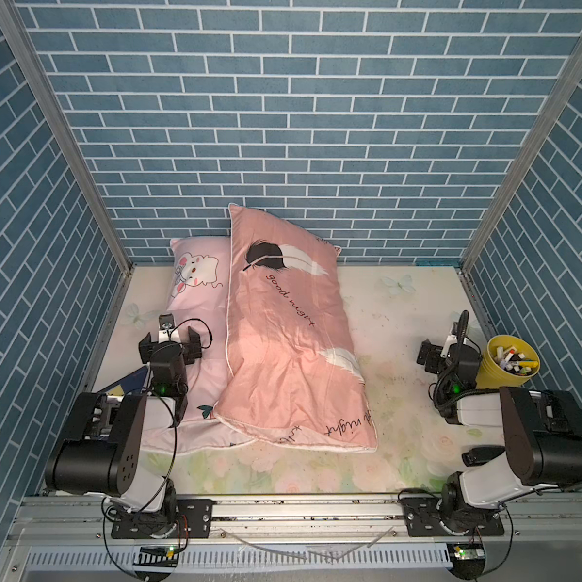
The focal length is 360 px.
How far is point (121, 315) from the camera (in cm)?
109.7
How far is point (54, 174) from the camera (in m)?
0.888
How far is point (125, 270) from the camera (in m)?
1.258
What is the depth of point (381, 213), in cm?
111.0
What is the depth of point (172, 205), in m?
1.085
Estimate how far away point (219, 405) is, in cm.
81.1
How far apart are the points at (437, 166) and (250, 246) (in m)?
0.567
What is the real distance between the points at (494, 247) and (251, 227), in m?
0.764
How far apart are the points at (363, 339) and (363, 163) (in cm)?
49.9
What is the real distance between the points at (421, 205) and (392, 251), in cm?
20.0
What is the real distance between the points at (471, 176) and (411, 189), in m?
0.166
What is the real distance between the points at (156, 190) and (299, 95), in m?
0.486
